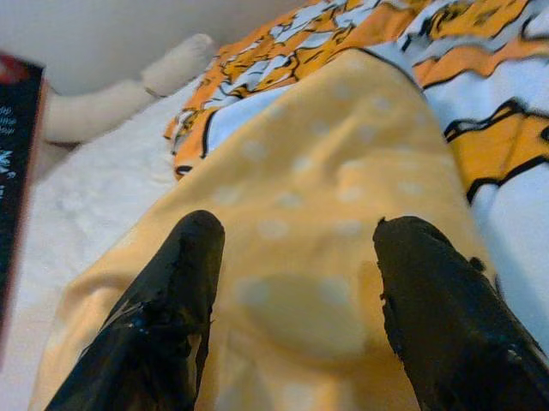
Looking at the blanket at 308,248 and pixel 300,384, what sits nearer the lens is pixel 300,384.
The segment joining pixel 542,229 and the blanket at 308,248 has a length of 96 mm.
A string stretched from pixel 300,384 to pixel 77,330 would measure 76 mm.
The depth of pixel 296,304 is 116 mm.
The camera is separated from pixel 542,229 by 139 mm.
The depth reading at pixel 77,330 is 115 mm.
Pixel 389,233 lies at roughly 95 mm from the camera.
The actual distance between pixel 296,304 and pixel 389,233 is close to 41 mm.
